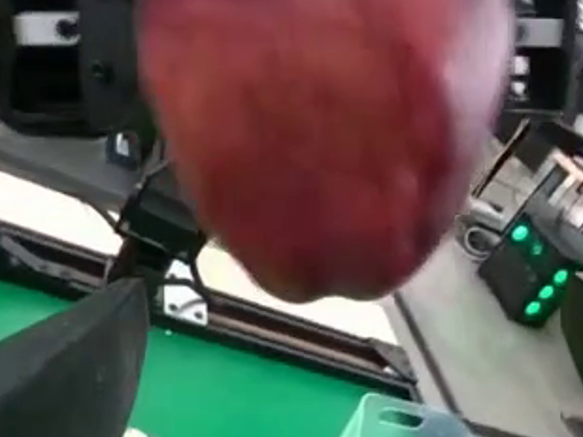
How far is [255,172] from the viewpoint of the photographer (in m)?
0.094

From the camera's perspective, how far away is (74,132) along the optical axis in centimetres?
18.8

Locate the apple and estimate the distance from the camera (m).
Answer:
[317,78], 0.087 m

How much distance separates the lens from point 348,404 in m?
0.750

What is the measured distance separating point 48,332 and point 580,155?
4228mm

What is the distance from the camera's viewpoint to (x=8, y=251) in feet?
2.090

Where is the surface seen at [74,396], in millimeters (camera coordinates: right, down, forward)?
(-29, 24, 81)

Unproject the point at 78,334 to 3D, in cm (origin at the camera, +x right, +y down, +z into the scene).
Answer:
(-2.9, 1.6, 8.2)

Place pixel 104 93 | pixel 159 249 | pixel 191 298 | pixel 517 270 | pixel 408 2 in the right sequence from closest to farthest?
pixel 408 2, pixel 104 93, pixel 159 249, pixel 191 298, pixel 517 270

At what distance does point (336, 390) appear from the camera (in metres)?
0.761

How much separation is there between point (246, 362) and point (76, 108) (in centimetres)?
57.2

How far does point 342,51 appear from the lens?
85mm

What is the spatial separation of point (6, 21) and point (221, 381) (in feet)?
1.802

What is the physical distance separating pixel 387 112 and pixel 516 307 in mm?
3724

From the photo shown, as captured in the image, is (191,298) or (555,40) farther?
(191,298)

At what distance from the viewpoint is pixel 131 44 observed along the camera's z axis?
6.82 inches

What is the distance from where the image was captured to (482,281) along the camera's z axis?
381.7 centimetres

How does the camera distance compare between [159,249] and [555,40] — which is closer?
[555,40]
